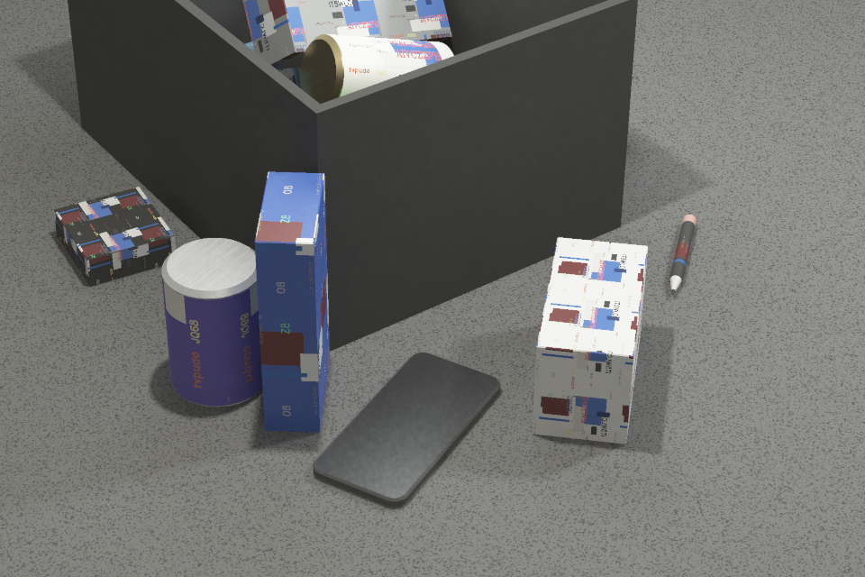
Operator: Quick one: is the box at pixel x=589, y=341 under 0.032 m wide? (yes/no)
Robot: No
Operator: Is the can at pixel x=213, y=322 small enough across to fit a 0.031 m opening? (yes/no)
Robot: No
